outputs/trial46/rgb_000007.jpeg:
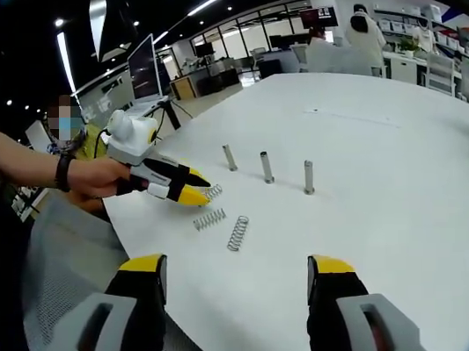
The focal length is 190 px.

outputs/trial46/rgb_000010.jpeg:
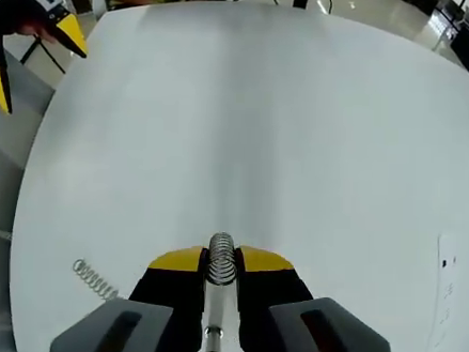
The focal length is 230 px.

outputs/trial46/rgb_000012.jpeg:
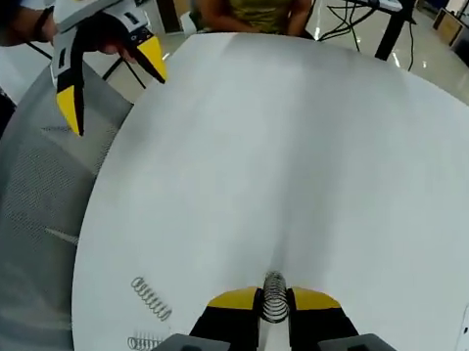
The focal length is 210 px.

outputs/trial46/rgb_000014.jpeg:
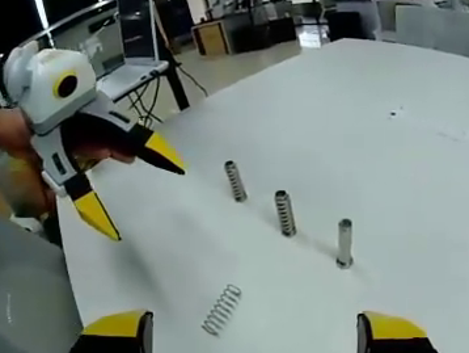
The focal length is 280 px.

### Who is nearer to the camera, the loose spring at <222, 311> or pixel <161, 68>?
The loose spring at <222, 311>

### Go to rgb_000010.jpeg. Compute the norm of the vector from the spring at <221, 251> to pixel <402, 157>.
279 mm

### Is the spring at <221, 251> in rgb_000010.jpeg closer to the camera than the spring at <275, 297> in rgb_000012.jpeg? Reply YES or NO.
NO

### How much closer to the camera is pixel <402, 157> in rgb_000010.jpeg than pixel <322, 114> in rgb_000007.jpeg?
216 mm

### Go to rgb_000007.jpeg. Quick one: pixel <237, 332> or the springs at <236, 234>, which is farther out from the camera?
The springs at <236, 234>

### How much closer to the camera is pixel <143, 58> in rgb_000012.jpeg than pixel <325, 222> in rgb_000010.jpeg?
62 mm

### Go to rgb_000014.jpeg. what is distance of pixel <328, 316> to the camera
210 mm

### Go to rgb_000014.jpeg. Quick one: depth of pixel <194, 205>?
390 mm

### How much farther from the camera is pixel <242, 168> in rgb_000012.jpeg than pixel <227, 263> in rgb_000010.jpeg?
120 mm

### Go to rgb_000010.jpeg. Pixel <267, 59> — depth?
287 mm

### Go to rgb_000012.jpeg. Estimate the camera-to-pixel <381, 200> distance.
190 mm

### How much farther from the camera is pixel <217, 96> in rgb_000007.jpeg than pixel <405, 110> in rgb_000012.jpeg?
4078 mm

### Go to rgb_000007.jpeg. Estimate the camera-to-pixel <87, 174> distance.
221 mm

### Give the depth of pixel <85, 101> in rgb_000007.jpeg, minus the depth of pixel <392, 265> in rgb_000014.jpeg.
3899 mm

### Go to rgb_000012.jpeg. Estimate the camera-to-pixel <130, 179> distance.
245 mm

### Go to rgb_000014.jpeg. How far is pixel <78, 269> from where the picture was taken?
348 mm

